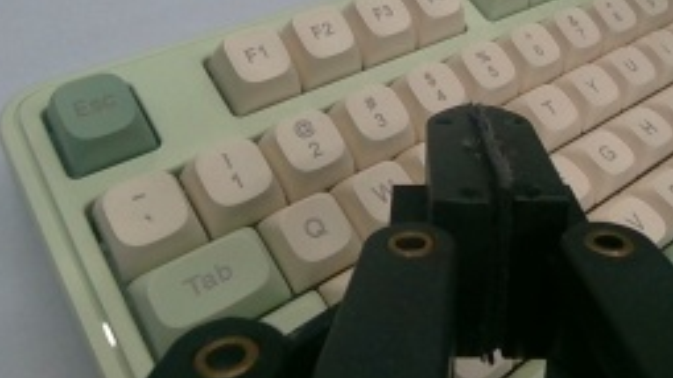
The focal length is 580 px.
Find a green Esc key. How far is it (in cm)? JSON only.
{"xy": [101, 117], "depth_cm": 12.1}
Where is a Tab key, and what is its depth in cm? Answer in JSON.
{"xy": [207, 278], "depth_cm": 11.1}
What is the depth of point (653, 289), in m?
0.064
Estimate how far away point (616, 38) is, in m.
0.184
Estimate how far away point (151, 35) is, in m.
0.187
